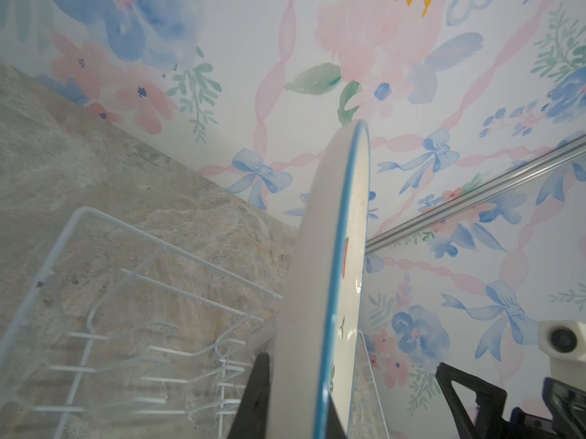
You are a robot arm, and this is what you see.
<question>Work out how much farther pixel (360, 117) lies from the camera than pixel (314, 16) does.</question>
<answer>13.9 centimetres.</answer>
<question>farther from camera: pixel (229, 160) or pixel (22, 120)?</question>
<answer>Pixel (229, 160), by depth.</answer>
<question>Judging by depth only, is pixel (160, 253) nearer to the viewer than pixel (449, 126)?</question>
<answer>Yep</answer>
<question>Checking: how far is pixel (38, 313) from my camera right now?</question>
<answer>Depth: 20.2 centimetres.</answer>
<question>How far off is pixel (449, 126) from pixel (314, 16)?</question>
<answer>About 36.8 centimetres, straight-line.</answer>
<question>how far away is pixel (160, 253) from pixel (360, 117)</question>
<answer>Best guess: 40.0 centimetres.</answer>
